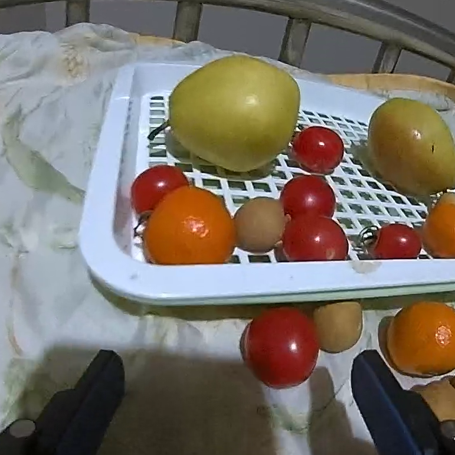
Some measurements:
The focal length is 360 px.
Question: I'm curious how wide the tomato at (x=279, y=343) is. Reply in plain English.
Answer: A grasp on the tomato at (x=279, y=343) requires a jaw opening of about 2.9 centimeters.

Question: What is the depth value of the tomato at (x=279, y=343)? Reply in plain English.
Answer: The distance from the camera to the tomato at (x=279, y=343) is 13.1 centimeters.

